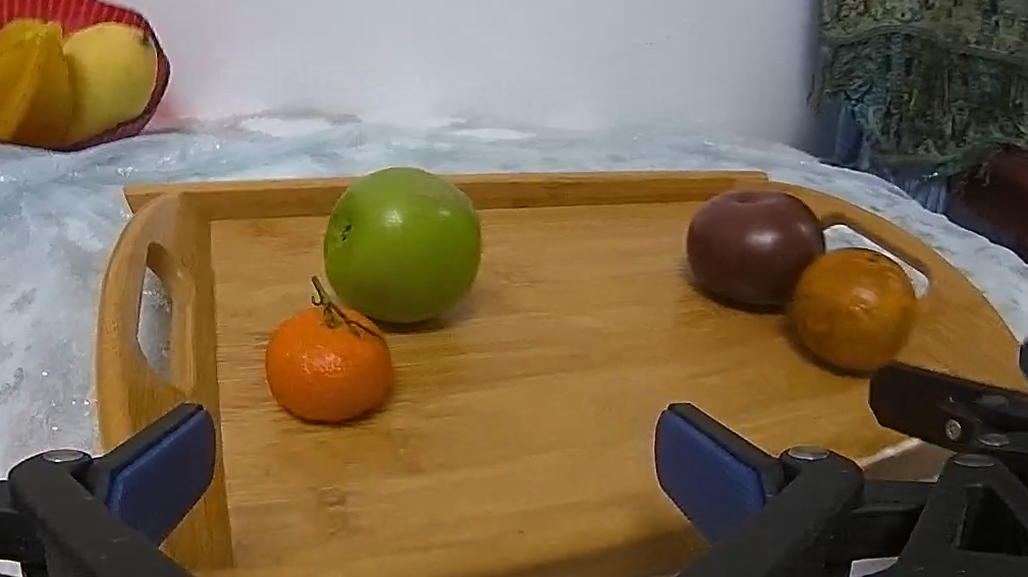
### Where the small tangerine is the reference, is the red bowl @ [16, 3] right or left of it in the photo?
left

### Imagine someone sliding the dark purple fruit @ [753, 245] over to the green apple. Right or left, in the image?
left

### Against the red bowl @ [16, 3], is the brownish orange @ [853, 307] positioned right or left in this shot?
right

### In the picture, would the wooden tray @ [548, 483] be moved right or left to get to the small tangerine?
left

